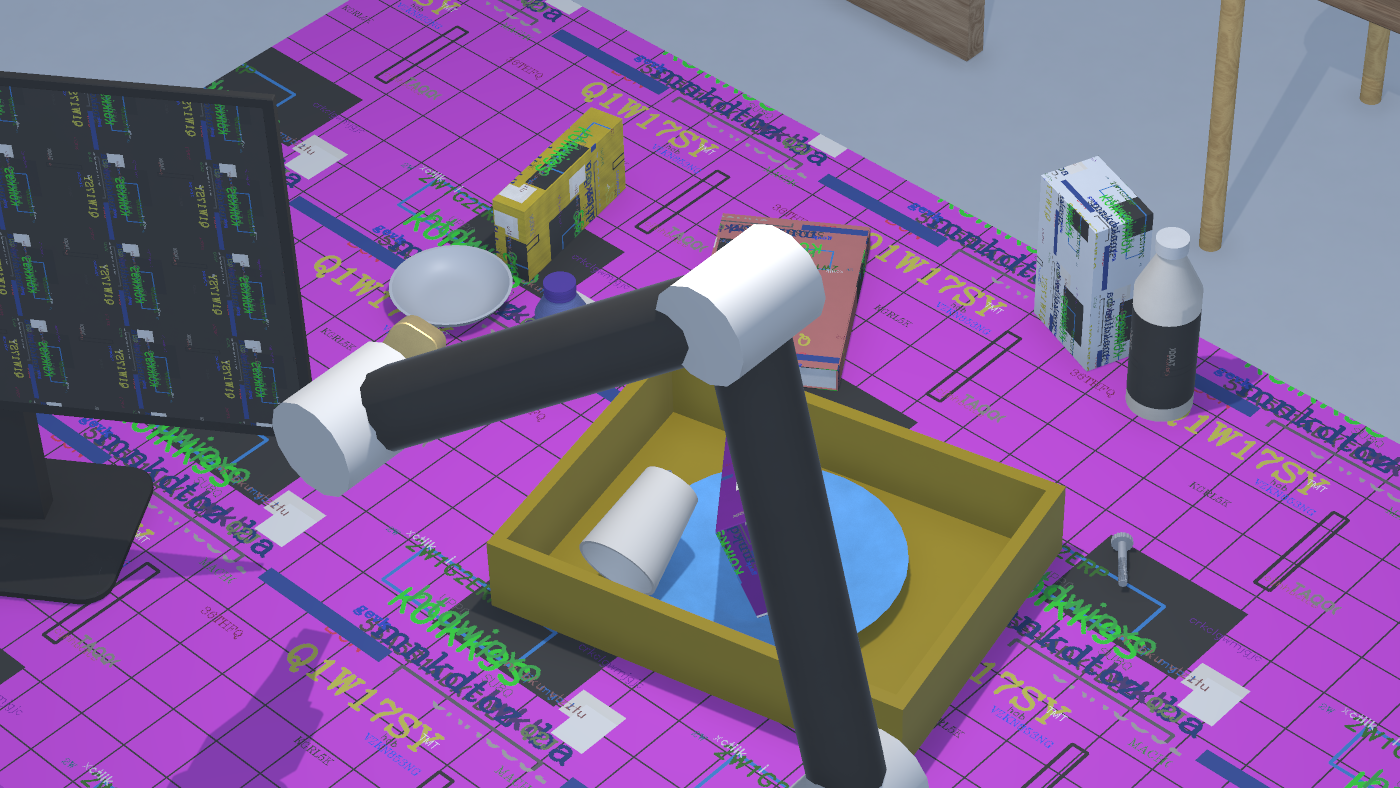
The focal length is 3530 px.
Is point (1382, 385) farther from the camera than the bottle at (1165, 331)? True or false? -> True
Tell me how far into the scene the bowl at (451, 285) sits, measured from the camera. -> Roughly 336 cm
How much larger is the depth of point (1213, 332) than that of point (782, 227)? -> Roughly 88 cm
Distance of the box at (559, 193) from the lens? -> Roughly 336 cm
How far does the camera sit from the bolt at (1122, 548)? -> Roughly 306 cm
